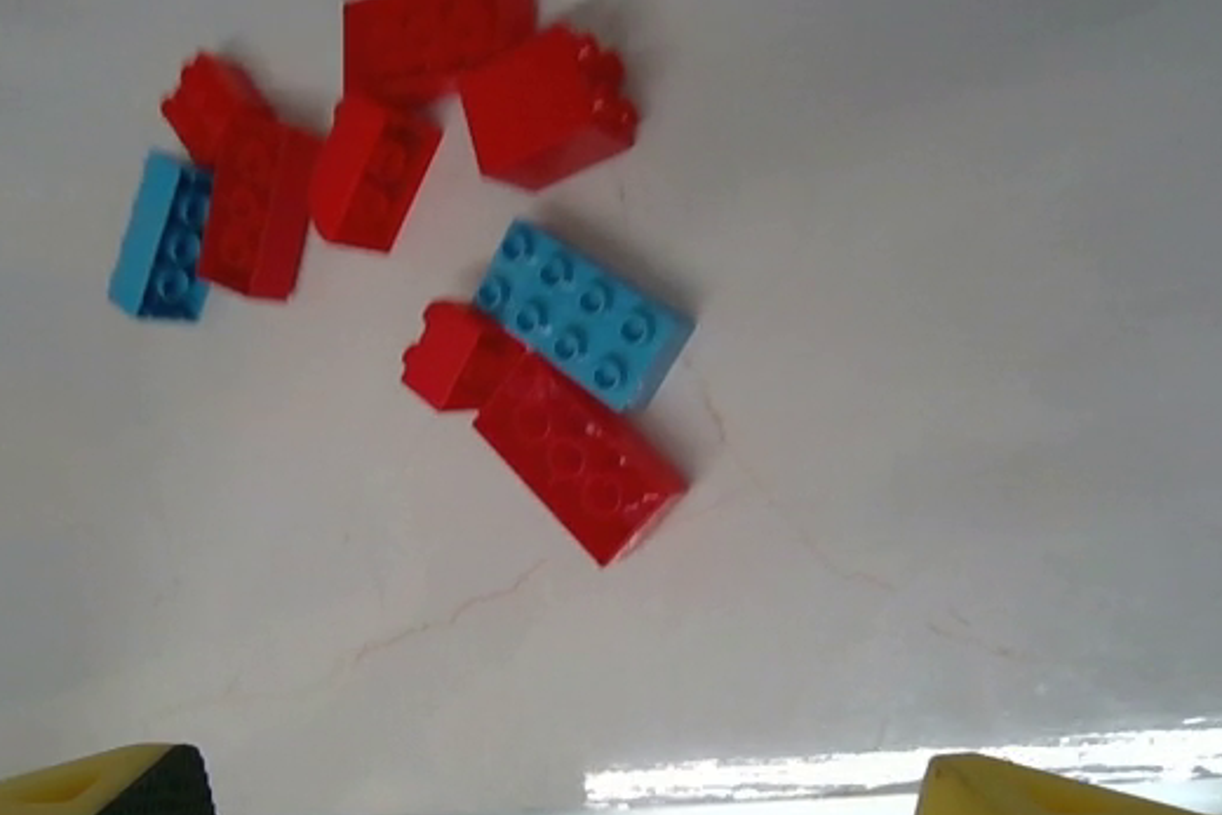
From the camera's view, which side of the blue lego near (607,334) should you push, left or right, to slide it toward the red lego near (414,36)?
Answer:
right
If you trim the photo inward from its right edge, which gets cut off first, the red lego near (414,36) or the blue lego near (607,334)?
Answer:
the blue lego
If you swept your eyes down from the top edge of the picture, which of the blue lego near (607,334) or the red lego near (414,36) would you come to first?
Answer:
the red lego
